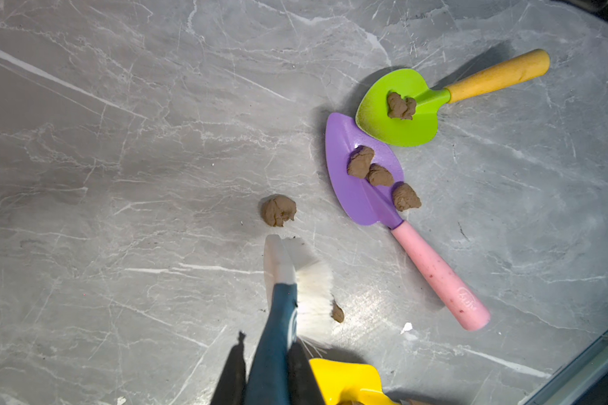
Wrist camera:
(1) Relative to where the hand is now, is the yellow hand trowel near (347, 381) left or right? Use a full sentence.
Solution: To grasp the yellow hand trowel near (347, 381), the jaws have to slide right.
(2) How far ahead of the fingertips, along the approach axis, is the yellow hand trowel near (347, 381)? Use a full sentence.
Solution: Depth-wise, along the approach, the yellow hand trowel near (347, 381) lies in front of the fingers by 9.6 cm.
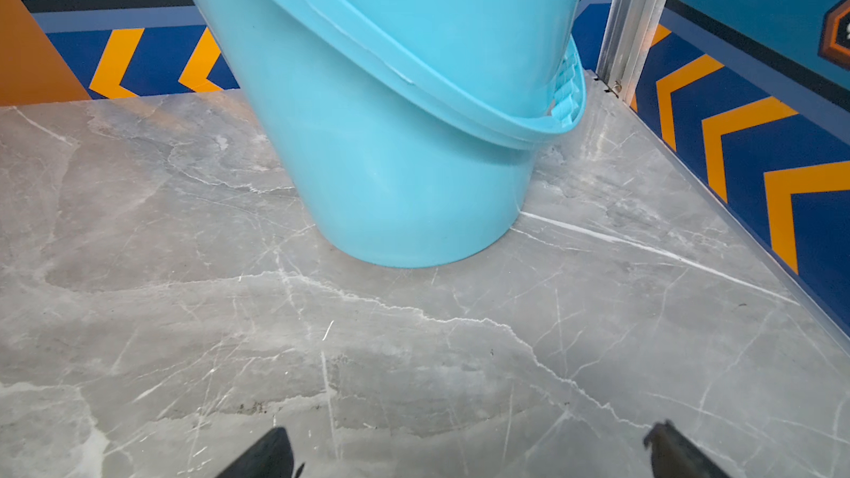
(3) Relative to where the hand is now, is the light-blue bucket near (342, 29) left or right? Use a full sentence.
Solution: To grasp the light-blue bucket, the jaws have to slide left.
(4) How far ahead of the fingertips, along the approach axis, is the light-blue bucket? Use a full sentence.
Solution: Depth-wise, along the approach, the light-blue bucket lies in front of the fingers by 4.7 cm.
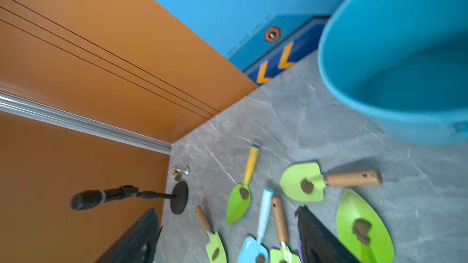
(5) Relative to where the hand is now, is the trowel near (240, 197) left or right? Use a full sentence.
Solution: To grasp the trowel near (240, 197), the jaws have to slide right.
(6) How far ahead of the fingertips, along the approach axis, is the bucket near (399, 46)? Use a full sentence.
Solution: Depth-wise, along the approach, the bucket lies in front of the fingers by 26.0 cm.
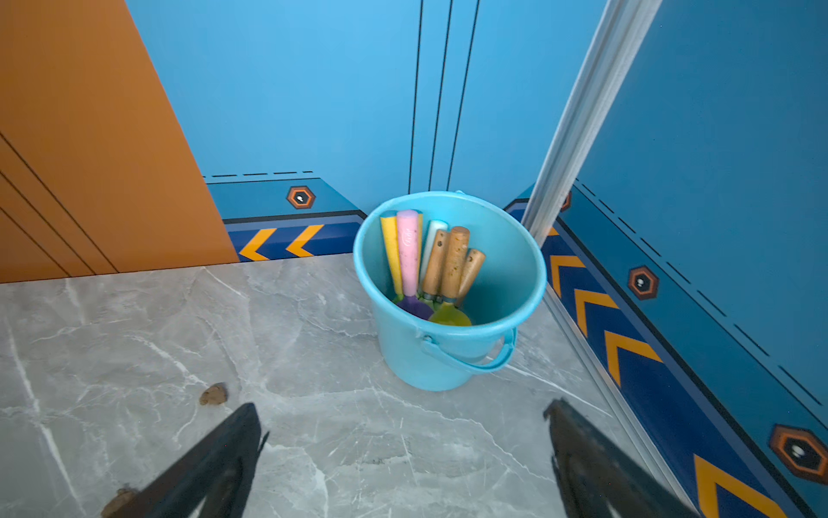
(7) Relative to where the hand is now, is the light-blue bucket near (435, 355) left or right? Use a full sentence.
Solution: To grasp the light-blue bucket, the jaws have to slide right.
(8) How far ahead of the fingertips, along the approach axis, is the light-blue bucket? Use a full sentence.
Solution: Depth-wise, along the approach, the light-blue bucket lies in front of the fingers by 12.9 cm.
